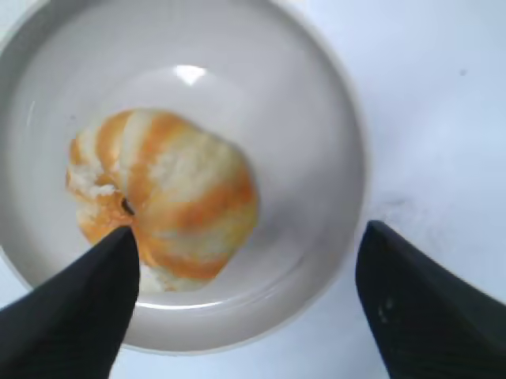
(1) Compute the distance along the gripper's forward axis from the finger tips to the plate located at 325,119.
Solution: about 0.107 meters
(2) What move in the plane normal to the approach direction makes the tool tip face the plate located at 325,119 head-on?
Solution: 0.043 meters right, 0.013 meters up
